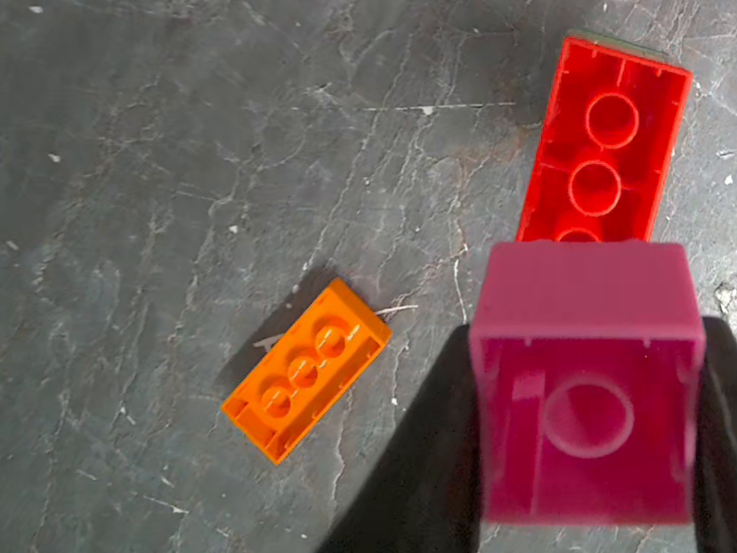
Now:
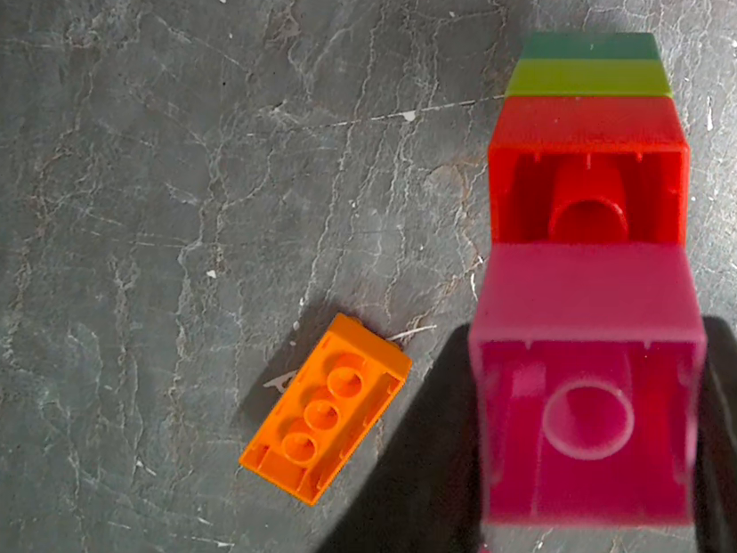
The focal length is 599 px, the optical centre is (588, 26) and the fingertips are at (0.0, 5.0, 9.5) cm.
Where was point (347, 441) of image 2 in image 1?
[322, 402]
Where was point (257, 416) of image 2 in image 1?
[241, 373]
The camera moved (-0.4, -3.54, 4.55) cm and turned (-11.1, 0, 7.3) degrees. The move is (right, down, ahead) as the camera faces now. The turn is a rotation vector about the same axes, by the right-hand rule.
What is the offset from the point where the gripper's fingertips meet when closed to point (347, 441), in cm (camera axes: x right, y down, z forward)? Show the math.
Match in image 1: (322, 402)
Lens distortion: small
Corrected for the turn = (322, 402) rotated by (11.1, 0, -7.3) degrees = (386, 283)
Shift in y = 283 − 441 = -158 px
Pixels from centre = 283 − 26 = 257 px
Depth = (focal length × move down − pixels from centre × move ahead) / shift = (599 × (-3.54) − 257 × 4.55) / (-158) = (-2120.46 − 1169.35) / (-158) = -3289.81 / (-158) = 20.8 cm
Right of the camera ≈ -8.4 cm
Down from the camera ≈ 13.5 cm
From the fingertips = (right, down, depth) − fingertips = (-8.4, 13.5, 20.8) − (0.0, 5.0, 9.5) = (-8.4, 8.5, 11.3) cm
Between the fingers? no
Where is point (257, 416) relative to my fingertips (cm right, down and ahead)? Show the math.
Match in image 1: (241, 373)
Lens distortion: small
Corrected for the turn = (241, 373) rotated by (11.1, 0, -7.3) degrees = (308, 268)
Shift in y = 268 − 416 = -148 px
Pixels from centre = 268 − 26 = 242 px
Depth = (focal length × move down − pixels from centre × move ahead) / shift = (599 × (-3.54) − 242 × 4.55) / (-148) = (-2120.46 − 1101.1) / (-148) = -3221.56 / (-148) = 21.8 cm
Right of the camera ≈ -12.1 cm
Down from the camera ≈ 13.3 cm
From the fingertips = (right, down, depth) − fingertips = (-12.1, 13.3, 21.8) − (0.0, 5.0, 9.5) = (-12.1, 8.3, 12.3) cm
Between the fingers? no
